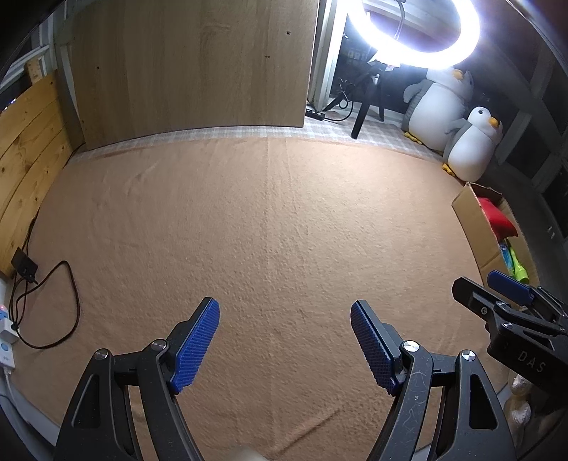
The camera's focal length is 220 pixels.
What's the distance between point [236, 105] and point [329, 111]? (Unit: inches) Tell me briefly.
Best guess: 9.4 inches.
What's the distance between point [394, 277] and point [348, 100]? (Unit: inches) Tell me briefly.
Best guess: 16.3 inches.
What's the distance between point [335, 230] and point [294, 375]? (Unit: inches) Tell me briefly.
Best guess: 7.2 inches.
